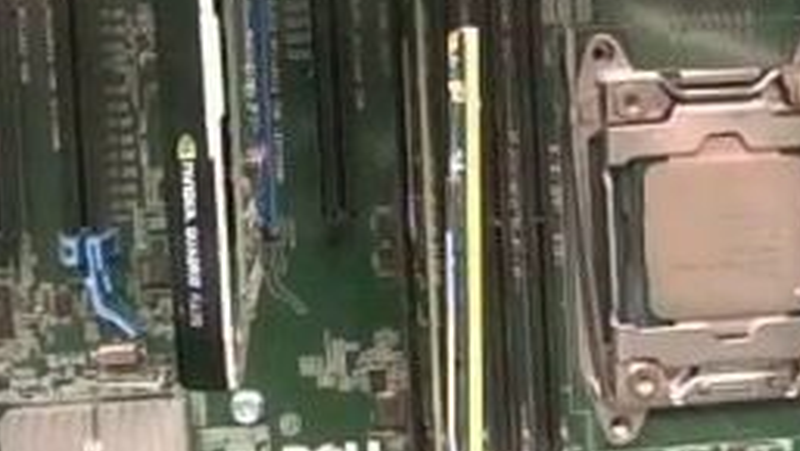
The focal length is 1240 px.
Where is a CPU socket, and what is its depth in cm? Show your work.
Position in the image: (717, 219)
Edge pixels: (708, 72), (737, 403)
Span in the image = √((737 − 708)² + (403 − 72)²) = 332 px
Real span ≈ 8.3 cm
Distance from the camera = focal length × real span / span in the image = 1240 × 8.3 / 332 = 31.0 cm
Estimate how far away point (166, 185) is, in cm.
23.4
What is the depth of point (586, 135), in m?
0.31
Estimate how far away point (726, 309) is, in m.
0.30
